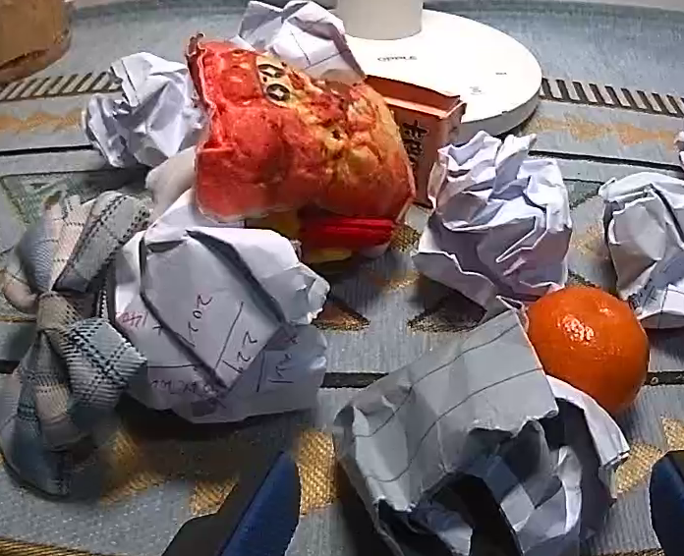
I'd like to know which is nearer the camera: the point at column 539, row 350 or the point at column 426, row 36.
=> Closer: the point at column 539, row 350
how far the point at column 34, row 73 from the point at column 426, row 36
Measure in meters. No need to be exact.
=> I'd say 0.25 metres.
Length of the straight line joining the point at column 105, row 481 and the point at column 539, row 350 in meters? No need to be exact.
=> Just about 0.12 metres.
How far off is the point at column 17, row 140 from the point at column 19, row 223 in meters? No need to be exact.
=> The distance is about 0.08 metres.
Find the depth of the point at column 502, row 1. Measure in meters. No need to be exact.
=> 0.37 metres or so.
